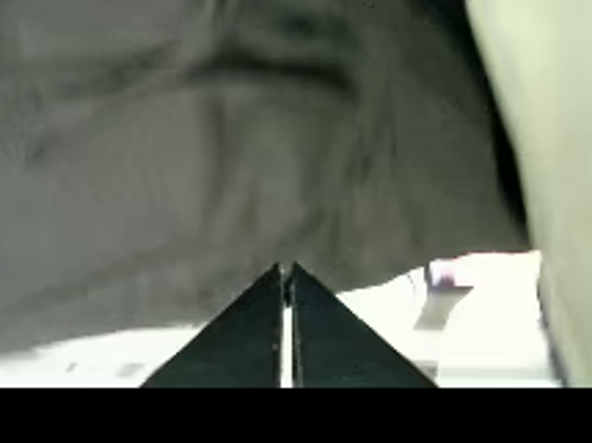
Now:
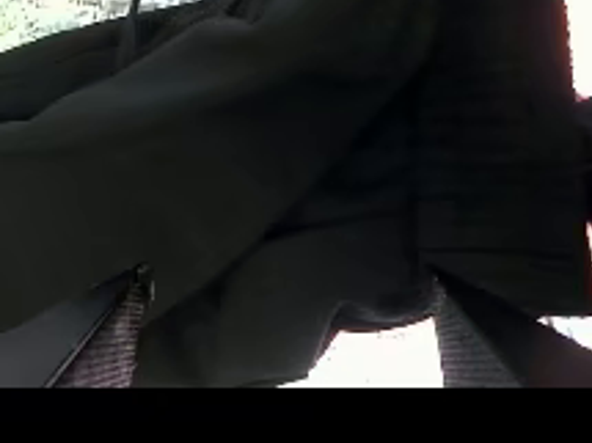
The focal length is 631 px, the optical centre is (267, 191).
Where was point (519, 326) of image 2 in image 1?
on the gripper
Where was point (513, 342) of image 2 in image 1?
on the gripper
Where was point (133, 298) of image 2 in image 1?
on the gripper
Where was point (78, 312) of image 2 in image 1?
on the gripper
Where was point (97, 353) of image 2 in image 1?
on the gripper
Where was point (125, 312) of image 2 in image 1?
on the gripper
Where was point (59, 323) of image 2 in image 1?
on the gripper
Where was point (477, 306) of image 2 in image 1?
on the gripper
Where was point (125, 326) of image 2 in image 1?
on the gripper
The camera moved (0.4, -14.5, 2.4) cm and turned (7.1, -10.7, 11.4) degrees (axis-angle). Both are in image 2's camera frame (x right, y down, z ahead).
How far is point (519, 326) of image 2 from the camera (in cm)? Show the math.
In image 1: it moves with the camera, so can't triangulate
Estimated depth ≈ 15.1 cm
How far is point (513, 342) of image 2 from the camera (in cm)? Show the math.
In image 1: it moves with the camera, so can't triangulate
Estimated depth ≈ 14.2 cm
